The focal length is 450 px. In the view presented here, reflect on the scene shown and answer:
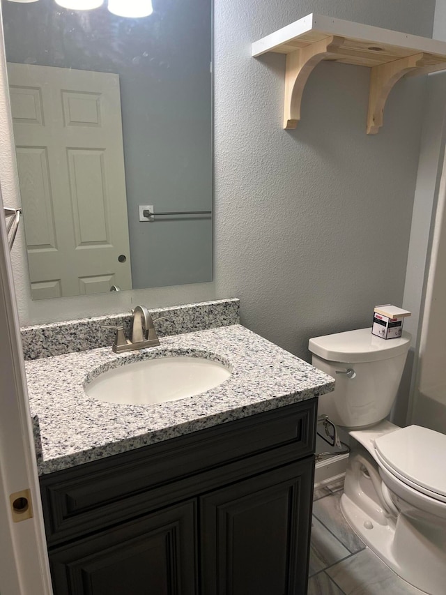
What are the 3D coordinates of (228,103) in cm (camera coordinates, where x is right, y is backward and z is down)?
(2, -145, -62)

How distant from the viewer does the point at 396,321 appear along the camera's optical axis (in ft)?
5.77

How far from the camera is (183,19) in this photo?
1325 mm

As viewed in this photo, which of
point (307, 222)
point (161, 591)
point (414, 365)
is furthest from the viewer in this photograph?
point (414, 365)

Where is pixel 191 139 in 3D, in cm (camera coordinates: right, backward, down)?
(-10, -142, -49)

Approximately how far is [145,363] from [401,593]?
119 centimetres

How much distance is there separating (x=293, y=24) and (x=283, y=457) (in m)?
1.19

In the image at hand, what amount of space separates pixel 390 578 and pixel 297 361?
0.97 m

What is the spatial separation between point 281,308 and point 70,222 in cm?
84

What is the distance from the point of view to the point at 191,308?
59.8 inches

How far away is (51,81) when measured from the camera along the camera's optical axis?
1.20 metres

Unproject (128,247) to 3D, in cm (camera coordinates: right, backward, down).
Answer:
(-29, -140, -15)

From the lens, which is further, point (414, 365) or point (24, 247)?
point (414, 365)

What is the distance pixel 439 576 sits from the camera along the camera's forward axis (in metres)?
1.55

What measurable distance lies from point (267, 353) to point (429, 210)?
104 centimetres

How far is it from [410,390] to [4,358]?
1.95m

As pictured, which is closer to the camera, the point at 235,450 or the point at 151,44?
the point at 235,450

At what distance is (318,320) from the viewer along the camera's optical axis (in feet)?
6.04

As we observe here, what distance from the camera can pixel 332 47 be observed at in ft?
4.31

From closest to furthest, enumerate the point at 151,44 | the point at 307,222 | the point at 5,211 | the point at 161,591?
the point at 5,211
the point at 161,591
the point at 151,44
the point at 307,222

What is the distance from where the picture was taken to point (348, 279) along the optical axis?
6.12 ft

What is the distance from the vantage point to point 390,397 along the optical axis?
5.96ft

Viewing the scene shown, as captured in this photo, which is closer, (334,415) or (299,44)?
(299,44)
